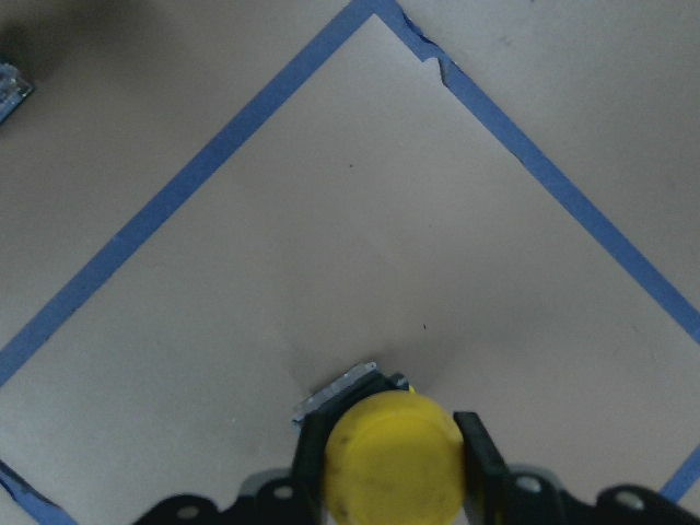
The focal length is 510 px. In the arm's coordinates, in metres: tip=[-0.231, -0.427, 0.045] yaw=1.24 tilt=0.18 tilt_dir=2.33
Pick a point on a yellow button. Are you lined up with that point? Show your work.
Yellow button: at (395, 448)
Going straight down, the gripper lands at: (389, 445)
Gap right in the picture ≈ -0.003 m
Gap up in the picture ≈ 0.008 m
Picture right, in the arm's axes = (cos(yaw), sin(yaw)) = (cos(1.24), sin(1.24)) = (0.325, 0.946)
Picture up, in the arm's axes = (-sin(yaw), cos(yaw)) = (-0.946, 0.325)
Move = gap right × picture right + gap up × picture up = -0.003 × (0.325, 0.946) + 0.008 × (-0.946, 0.325) = (-0.009, 0.000) m
New position = tip + move = (-0.231, -0.427) + (-0.009, 0.000) = (-0.240, -0.427) m
Length of the move = √((-0.009)² + 0.000²) = 0.009 m
Lined up (within 0.02 m)? 0.009 < 0.02, so yes
